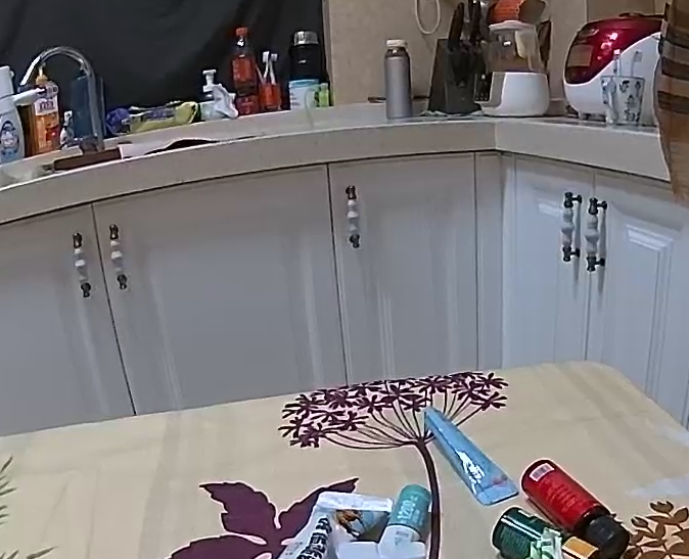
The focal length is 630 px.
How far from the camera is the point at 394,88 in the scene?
5.332ft

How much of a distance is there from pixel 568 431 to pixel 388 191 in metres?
0.866

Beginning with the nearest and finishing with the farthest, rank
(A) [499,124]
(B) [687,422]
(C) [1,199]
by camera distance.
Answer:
(B) [687,422] → (C) [1,199] → (A) [499,124]

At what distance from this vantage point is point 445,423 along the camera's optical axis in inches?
15.08

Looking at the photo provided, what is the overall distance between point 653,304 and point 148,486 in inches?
29.06

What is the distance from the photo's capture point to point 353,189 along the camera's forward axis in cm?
118.9

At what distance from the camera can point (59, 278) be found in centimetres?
109.0

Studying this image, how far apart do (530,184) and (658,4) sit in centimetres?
76.4

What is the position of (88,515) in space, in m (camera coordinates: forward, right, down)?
(0.353, -0.167, 0.140)

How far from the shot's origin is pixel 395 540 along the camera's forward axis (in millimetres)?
291

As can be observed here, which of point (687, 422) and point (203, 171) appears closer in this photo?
point (687, 422)

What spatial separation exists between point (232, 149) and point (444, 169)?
41.2 cm

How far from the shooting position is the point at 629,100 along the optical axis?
39.62 inches

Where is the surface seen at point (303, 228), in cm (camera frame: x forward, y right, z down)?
(118.6, -7.9, -9.7)

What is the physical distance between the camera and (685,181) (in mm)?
633

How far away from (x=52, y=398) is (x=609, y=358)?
40.74 inches

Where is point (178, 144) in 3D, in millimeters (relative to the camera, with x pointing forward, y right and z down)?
(1154, -318, -263)

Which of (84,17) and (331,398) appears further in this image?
(84,17)

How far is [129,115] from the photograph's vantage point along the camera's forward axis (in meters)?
1.574

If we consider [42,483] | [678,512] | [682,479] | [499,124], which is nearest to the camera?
[678,512]

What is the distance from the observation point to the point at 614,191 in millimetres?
893

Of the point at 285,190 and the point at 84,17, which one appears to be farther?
the point at 84,17

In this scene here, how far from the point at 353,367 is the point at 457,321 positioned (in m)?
0.242
